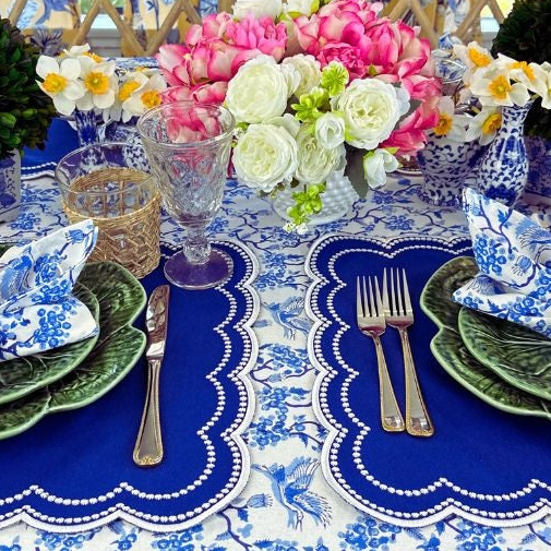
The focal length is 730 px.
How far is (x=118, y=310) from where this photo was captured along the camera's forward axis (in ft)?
2.34

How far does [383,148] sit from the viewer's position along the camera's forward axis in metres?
0.78

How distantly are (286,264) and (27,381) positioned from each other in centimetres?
33

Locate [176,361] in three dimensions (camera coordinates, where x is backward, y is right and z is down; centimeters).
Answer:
(-71, -10, 8)

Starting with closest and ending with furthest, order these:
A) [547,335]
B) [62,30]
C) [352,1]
[547,335], [352,1], [62,30]

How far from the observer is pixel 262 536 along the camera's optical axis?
0.55 meters

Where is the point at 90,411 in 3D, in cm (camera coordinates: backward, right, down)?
(-64, -16, 12)

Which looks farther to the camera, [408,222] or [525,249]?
[408,222]

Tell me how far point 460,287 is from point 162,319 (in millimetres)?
306

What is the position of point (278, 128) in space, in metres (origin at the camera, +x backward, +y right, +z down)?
(-0.73, 0.00, -0.15)

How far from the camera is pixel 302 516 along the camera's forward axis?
1.86 feet

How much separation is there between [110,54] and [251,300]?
1556 mm

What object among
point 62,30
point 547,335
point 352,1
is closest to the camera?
point 547,335

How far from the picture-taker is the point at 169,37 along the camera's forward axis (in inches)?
78.6

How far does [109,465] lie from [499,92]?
56 cm

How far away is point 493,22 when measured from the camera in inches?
89.9

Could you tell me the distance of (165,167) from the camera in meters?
0.75

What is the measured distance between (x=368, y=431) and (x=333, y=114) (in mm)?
320

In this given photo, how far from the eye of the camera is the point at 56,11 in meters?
1.85

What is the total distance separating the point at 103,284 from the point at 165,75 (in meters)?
0.27

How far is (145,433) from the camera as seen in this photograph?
2.03 ft

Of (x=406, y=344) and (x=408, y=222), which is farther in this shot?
(x=408, y=222)
